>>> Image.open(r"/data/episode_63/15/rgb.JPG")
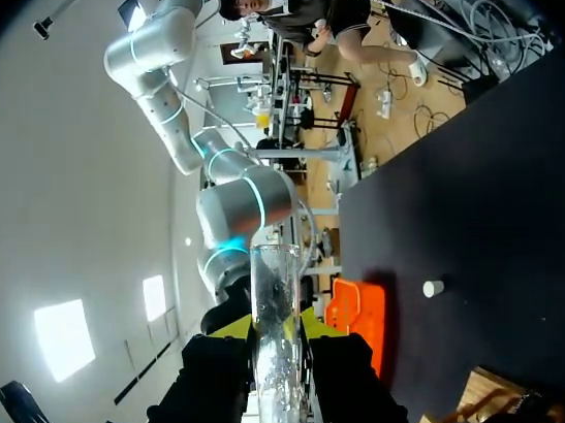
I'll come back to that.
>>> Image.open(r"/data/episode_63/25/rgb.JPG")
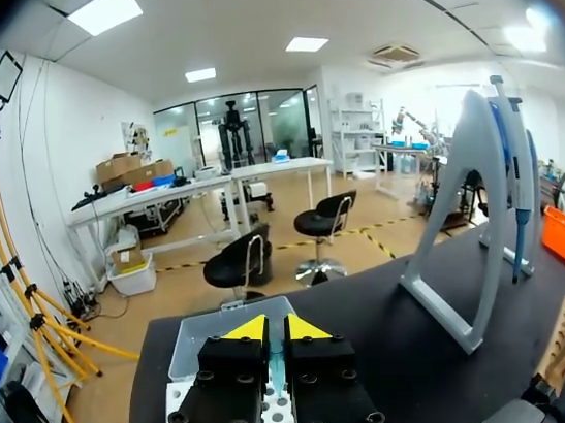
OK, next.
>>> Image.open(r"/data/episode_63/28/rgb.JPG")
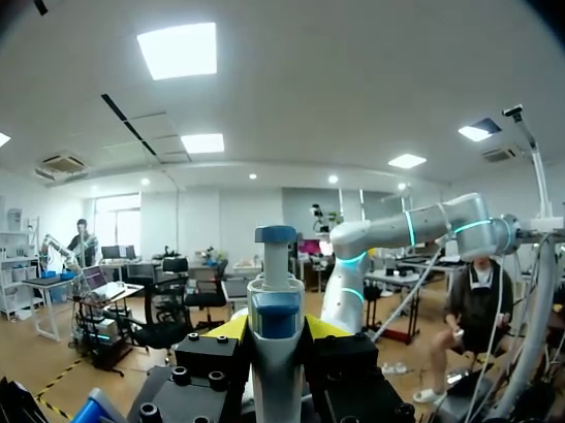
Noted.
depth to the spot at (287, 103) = 7.4 feet
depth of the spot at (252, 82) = 6.0 feet
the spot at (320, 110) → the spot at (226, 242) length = 12.4 feet
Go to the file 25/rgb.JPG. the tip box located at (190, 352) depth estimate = 0.6 feet
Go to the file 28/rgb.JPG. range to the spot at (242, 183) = 16.8 feet
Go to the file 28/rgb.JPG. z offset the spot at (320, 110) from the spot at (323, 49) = 3.3 feet
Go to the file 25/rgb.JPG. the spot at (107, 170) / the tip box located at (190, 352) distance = 9.3 feet
